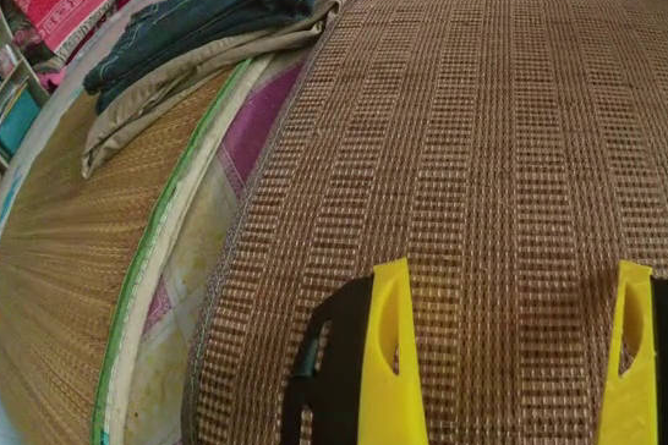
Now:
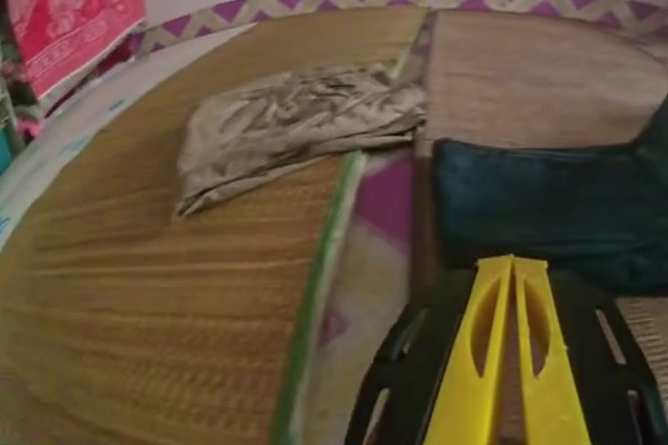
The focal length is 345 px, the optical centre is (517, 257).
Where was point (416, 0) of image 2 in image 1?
out of view
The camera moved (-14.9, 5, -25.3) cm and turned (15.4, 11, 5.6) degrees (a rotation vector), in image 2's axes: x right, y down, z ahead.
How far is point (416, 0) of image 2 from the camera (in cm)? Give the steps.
Same point in image 1: out of view, so can't triangulate
Estimated depth ≈ 155.6 cm
